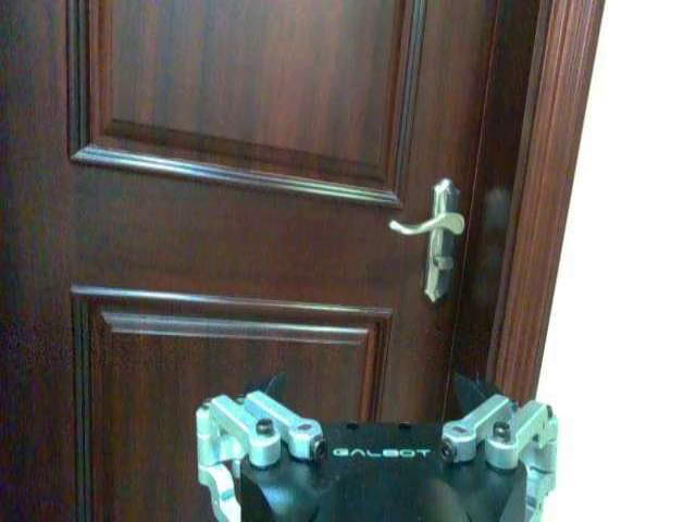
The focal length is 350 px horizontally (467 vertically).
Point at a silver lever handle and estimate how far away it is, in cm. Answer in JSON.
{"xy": [450, 222], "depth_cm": 52.8}
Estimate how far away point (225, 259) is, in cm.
51.0
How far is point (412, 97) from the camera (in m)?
0.534
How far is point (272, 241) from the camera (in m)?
0.521
